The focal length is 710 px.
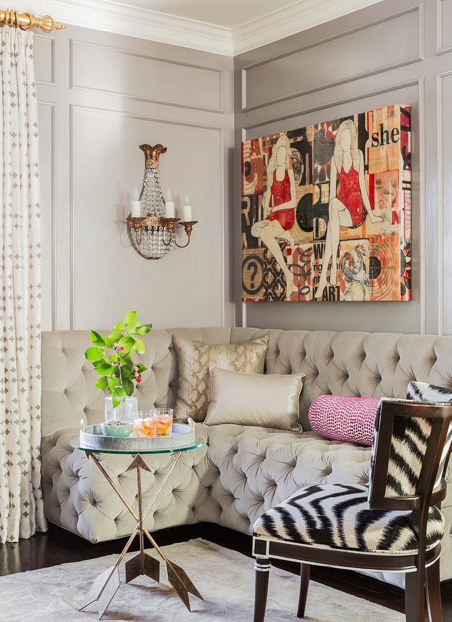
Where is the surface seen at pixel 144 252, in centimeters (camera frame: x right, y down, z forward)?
(-46, -33, 403)

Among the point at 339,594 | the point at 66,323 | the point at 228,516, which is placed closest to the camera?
the point at 339,594

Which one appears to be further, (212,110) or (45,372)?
(212,110)

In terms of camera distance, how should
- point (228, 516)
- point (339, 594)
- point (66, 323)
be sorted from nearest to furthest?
point (339, 594) < point (228, 516) < point (66, 323)

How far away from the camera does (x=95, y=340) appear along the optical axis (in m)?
2.55

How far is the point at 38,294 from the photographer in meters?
3.40

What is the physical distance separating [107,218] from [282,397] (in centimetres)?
140

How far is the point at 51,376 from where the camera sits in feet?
11.3

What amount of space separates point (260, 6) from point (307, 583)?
303 centimetres

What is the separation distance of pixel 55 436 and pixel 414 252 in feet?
6.24

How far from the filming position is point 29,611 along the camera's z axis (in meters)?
2.41

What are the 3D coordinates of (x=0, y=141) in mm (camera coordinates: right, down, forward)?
(-1051, -790, 3311)

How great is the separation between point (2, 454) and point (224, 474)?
40.4 inches

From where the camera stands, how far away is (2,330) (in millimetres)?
3309

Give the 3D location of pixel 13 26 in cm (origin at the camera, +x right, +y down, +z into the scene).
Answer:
(-102, -136, 340)

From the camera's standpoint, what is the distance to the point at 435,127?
321cm

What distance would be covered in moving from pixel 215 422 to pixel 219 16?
2317 mm

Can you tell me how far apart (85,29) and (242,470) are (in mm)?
2466

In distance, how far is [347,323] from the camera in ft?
12.0

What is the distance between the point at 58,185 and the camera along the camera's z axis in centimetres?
373

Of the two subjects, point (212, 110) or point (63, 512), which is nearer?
point (63, 512)

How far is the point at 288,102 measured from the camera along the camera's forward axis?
13.2ft

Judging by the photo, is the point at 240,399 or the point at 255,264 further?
the point at 255,264
